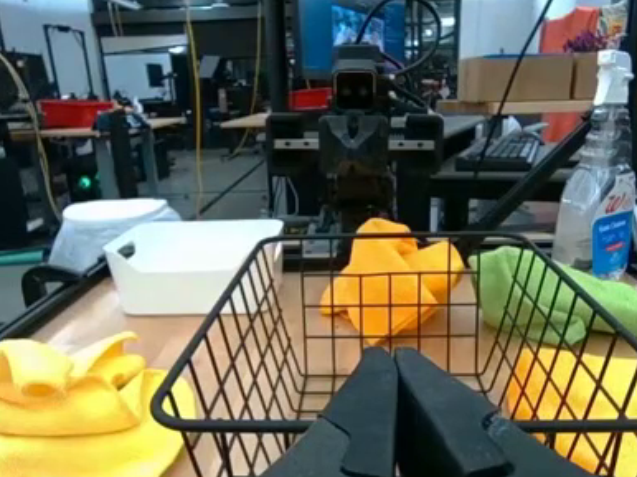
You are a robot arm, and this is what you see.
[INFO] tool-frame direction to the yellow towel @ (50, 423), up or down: down
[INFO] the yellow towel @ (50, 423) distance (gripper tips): 31 cm
